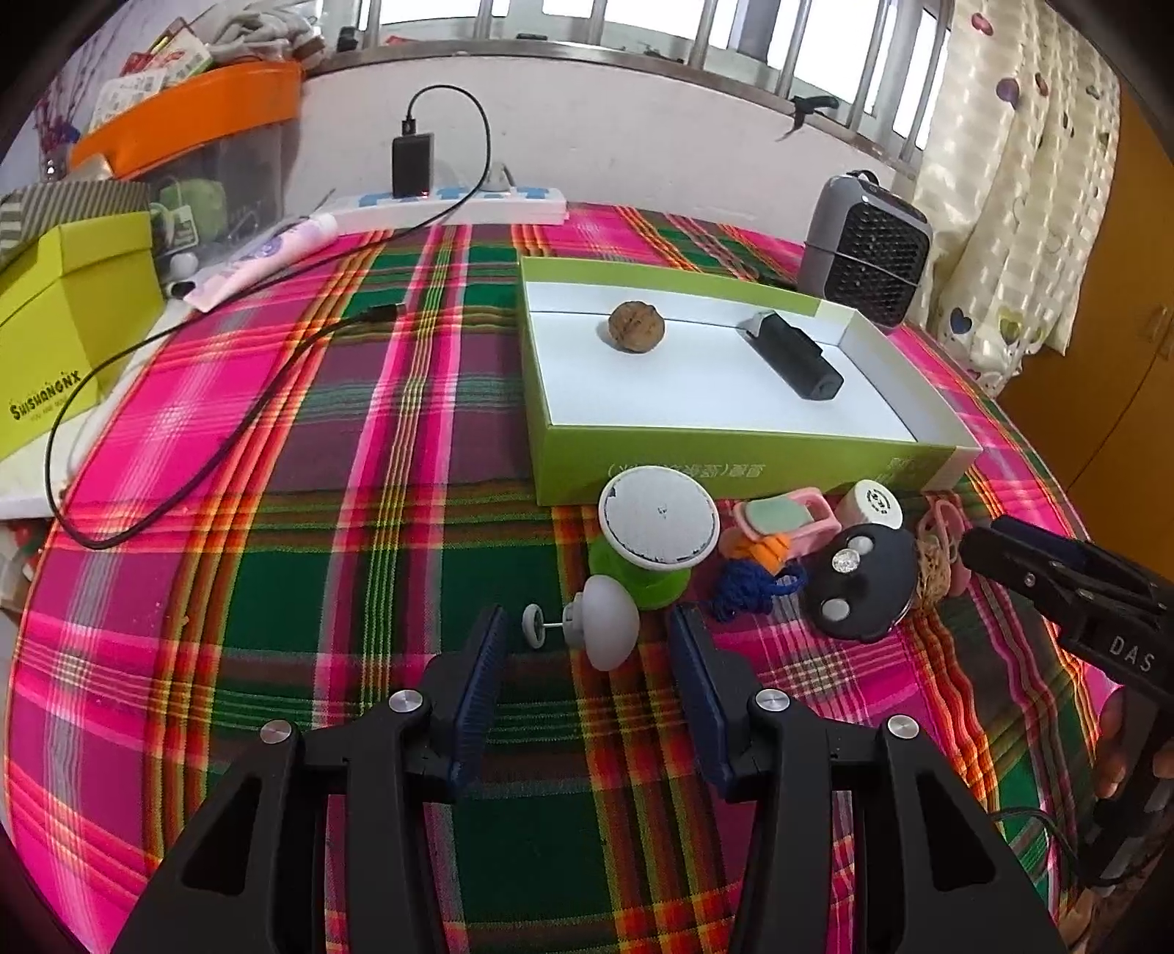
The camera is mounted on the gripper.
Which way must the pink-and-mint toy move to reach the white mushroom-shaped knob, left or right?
left
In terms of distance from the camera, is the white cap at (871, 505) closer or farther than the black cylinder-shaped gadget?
closer
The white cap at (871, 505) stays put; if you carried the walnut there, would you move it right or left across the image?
right
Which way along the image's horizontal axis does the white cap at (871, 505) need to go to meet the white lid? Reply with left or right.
left
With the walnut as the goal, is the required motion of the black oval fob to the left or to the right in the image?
left
